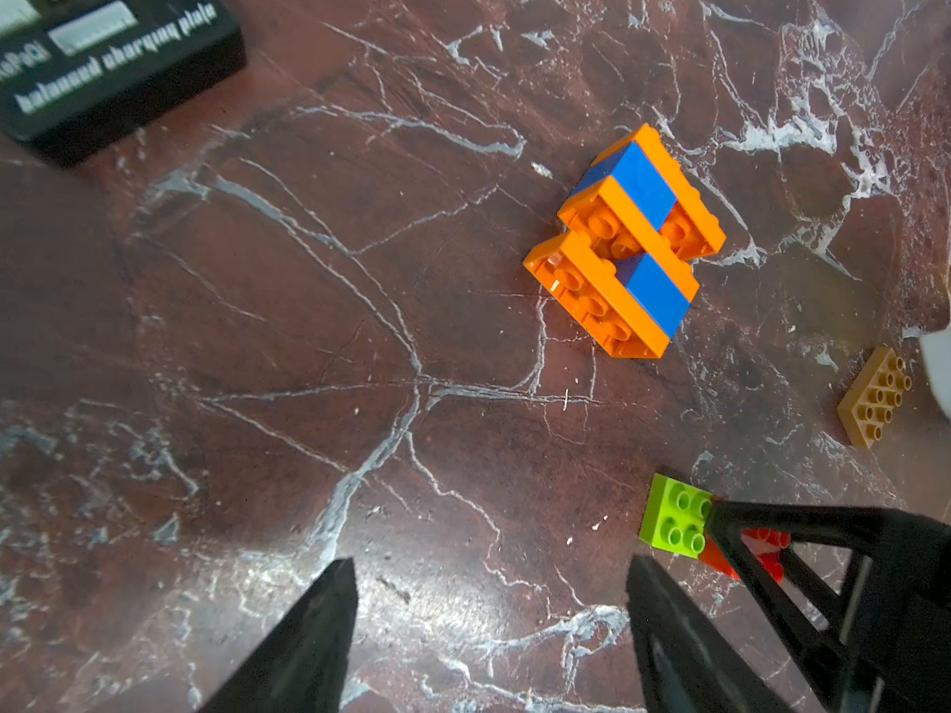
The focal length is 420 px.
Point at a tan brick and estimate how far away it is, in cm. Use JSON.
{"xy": [873, 396], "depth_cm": 27.6}
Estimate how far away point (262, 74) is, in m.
0.15
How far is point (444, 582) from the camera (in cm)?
16.9
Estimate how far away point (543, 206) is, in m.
0.19
